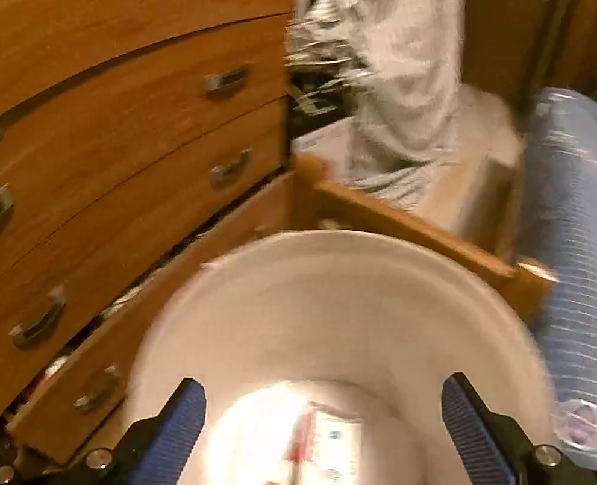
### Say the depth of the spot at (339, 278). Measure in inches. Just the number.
10.4

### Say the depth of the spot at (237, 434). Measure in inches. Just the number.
10.9

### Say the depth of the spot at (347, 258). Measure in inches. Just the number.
10.1

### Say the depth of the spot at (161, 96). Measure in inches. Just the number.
17.9

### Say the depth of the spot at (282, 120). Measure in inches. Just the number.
28.8

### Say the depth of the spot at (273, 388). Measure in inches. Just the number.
12.5

